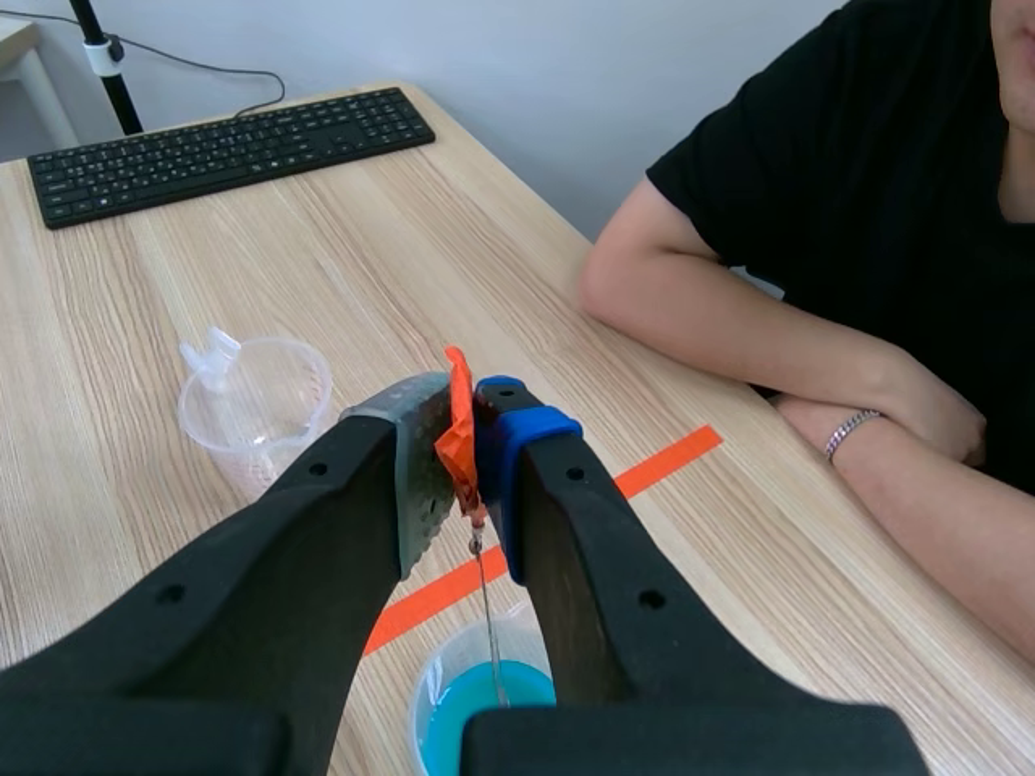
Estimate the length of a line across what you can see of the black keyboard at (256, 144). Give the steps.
True size ≈ 41.0 cm
Opposite edges: (38, 193), (415, 110)
Size in pixels = √((415 − 38)² + (193 − 110)²) = 386 px
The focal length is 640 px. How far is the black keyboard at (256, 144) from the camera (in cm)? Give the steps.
Depth = focal length × true size ÷ size in pixels = 640 × 41.0 ÷ 386 = 68.0 cm
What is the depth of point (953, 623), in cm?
42.6
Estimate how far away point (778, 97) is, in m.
0.472
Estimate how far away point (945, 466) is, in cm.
44.9
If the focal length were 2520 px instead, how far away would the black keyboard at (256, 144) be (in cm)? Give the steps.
Depth = focal length × true size ÷ size in pixels = 2520 × 41.0 ÷ 386 = 267.7 cm
